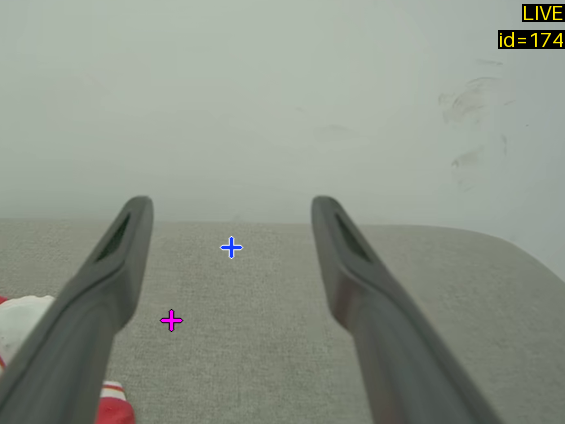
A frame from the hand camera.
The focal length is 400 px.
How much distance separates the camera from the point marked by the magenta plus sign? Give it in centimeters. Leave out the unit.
31.3
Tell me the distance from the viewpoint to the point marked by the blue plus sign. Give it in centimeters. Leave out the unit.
42.0
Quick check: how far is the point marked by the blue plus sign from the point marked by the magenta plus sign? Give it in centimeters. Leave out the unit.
12.2
